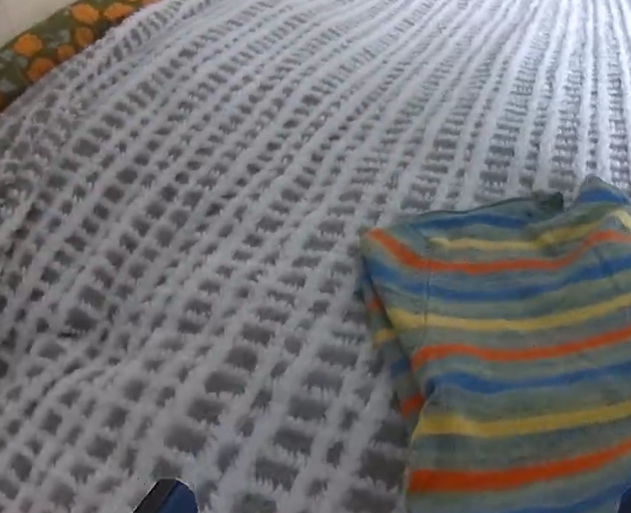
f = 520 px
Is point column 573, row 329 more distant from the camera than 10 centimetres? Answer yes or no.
Yes

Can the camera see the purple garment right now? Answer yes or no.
No

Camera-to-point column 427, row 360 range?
The distance between the lens and point column 427, row 360 is 20.0 centimetres.

